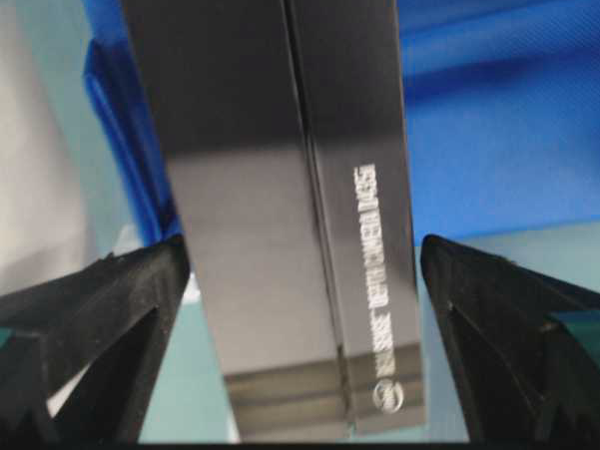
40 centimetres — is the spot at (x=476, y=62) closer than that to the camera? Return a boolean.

True

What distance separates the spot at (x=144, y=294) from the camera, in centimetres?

Its depth is about 13.3 centimetres.

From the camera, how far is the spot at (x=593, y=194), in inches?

That's 9.7 inches.

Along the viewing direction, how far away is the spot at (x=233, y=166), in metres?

Somewhere near 0.136 metres.

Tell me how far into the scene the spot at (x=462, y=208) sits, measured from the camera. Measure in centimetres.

Looks like 24.6 centimetres.

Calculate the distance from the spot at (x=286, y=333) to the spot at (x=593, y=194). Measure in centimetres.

Roughly 15.1 centimetres.

